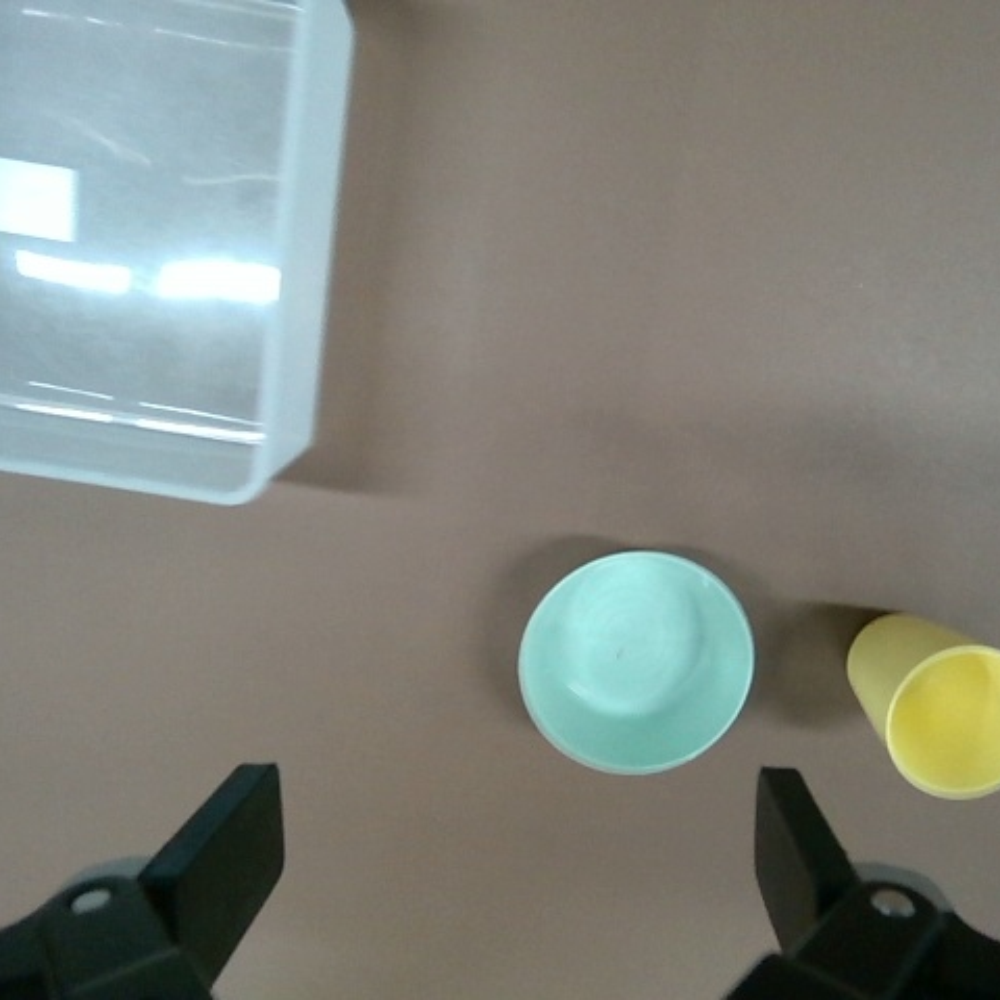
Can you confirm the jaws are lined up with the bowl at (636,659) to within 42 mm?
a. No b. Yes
a.

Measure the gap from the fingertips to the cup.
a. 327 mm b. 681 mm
a.

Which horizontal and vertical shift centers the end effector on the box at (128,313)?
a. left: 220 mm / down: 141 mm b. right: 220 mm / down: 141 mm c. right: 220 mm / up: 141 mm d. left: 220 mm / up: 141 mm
d.

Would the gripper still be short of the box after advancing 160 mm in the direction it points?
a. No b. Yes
b.

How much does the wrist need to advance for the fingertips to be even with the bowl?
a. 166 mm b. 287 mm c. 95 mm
b.

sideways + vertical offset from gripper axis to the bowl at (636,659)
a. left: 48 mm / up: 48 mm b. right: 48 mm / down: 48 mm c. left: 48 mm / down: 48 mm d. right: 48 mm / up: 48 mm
b.

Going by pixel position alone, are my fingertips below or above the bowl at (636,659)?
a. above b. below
b.

